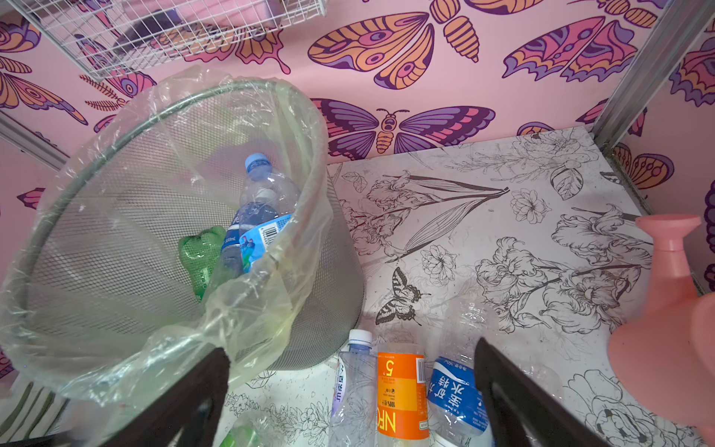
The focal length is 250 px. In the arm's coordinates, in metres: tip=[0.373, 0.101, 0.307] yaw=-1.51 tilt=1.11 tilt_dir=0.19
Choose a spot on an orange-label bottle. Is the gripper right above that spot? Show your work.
Orange-label bottle: pixel (400, 368)
Spot straight below the gripper: (407, 398)
Gap right in the image: about -0.004 m
Gap up in the image: about 0.026 m
Image right, in the arm's axes = (cos(yaw), sin(yaw)) = (cos(-1.51), sin(-1.51)) = (0.061, -0.998)
Image up, in the arm's axes = (-sin(yaw), cos(yaw)) = (0.998, 0.061)
Move = gap right * image right + gap up * image up = -0.004 * (0.061, -0.998) + 0.026 * (0.998, 0.061) = (0.026, 0.006) m
Goal = tip + move = (0.373, 0.101) + (0.026, 0.006) = (0.399, 0.107) m
Length of the move = sqrt(0.026^2 + 0.006^2) = 0.027 m
Lined up (within 0.02 m)? 0.027 >= 0.02, so no
